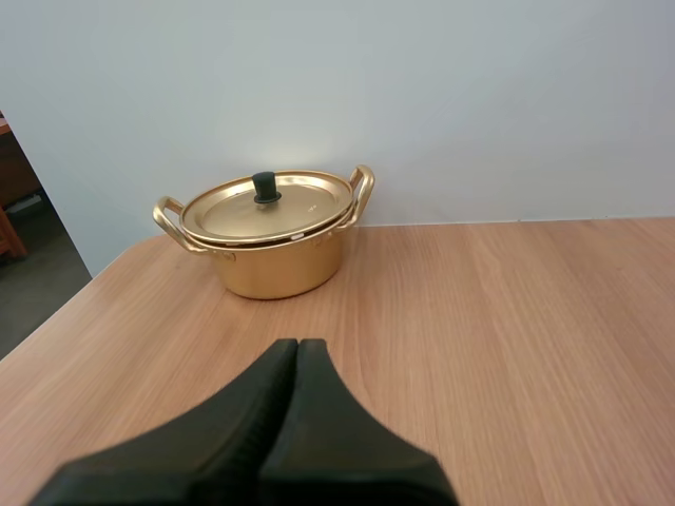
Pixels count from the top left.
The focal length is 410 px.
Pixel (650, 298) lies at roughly 33.6 centimeters from the camera.
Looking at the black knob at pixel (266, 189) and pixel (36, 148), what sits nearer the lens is the black knob at pixel (266, 189).
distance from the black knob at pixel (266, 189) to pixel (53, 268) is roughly 180.7 centimeters
